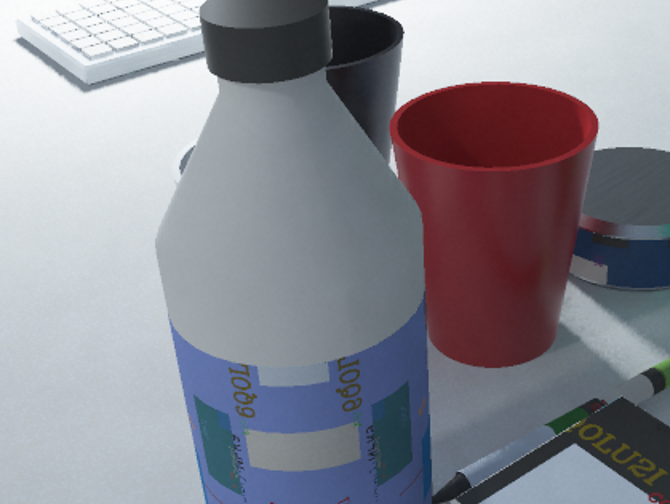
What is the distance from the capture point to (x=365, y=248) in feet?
0.844

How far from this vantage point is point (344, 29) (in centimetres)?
56.8

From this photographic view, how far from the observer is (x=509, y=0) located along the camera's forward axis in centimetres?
82.3

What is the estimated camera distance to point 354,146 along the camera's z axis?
26.1 cm

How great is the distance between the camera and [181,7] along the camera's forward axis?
0.807 meters

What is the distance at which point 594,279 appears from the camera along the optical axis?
481 mm

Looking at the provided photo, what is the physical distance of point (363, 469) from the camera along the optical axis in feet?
0.935

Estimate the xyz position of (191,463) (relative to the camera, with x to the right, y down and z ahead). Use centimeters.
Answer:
(-5.5, 8.0, 40.7)

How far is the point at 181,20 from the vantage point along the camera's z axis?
783 mm

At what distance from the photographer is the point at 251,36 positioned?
239mm

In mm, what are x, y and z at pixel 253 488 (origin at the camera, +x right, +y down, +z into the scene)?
(-22, 64, 288)
